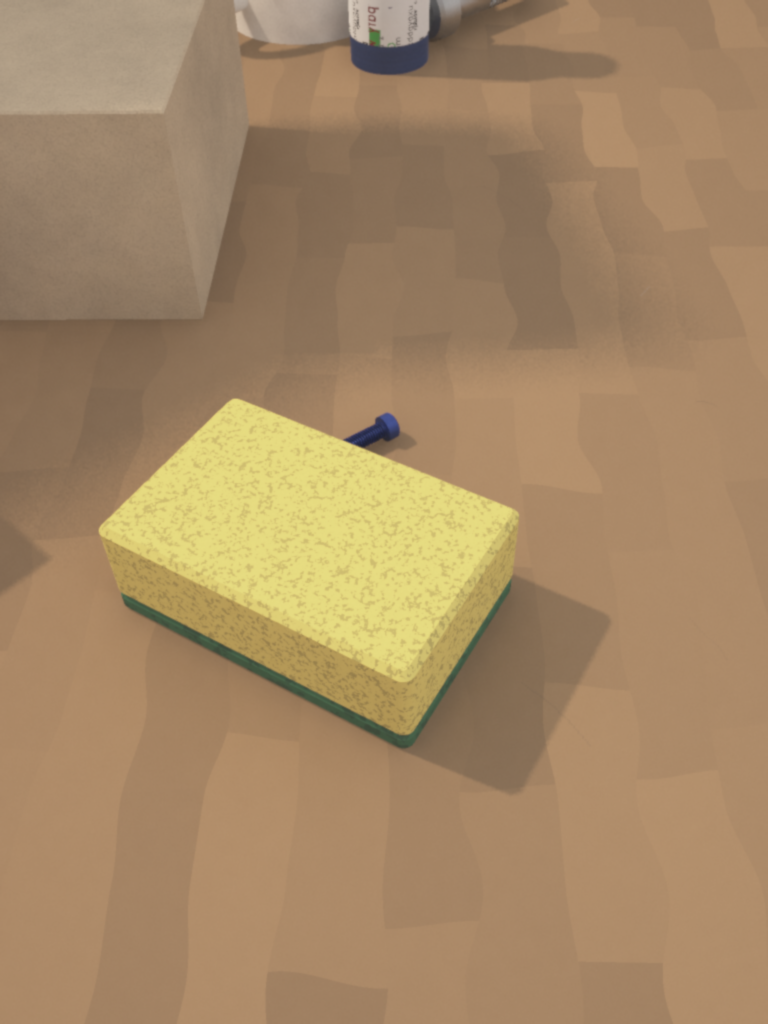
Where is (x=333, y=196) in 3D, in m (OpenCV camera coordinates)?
(-0.023, -0.144, 0.453)

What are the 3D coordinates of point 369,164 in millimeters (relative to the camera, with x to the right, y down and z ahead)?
(-7, -165, 472)

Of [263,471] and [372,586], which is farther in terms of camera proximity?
[263,471]

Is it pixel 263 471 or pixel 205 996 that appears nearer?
pixel 205 996

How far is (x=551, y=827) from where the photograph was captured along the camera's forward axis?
0.249 meters

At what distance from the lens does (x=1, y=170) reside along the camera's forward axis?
34.6 centimetres

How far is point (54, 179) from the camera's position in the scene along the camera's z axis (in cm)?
34.8

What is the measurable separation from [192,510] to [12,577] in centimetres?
7.1

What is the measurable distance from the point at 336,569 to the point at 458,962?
99mm

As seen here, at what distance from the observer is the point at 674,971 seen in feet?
0.740

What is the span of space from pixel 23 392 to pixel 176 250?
7.7 centimetres

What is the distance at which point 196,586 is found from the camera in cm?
26.3

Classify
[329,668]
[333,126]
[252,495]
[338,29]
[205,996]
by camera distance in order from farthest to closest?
[338,29], [333,126], [252,495], [329,668], [205,996]

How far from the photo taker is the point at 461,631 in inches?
10.41

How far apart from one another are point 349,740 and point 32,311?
0.227 metres

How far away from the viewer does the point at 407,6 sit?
0.511 metres

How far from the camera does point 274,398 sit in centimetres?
36.0
